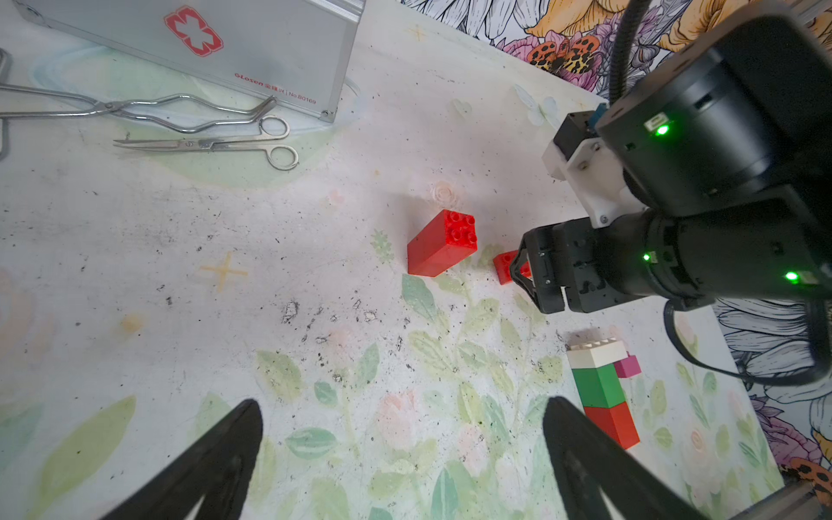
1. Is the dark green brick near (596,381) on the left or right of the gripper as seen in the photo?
right
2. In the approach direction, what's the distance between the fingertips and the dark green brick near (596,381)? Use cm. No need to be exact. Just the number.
17
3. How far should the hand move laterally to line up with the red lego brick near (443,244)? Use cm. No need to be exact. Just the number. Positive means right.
3
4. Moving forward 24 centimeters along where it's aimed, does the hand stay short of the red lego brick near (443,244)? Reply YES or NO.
NO
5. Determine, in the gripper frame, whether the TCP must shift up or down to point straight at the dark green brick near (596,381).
down
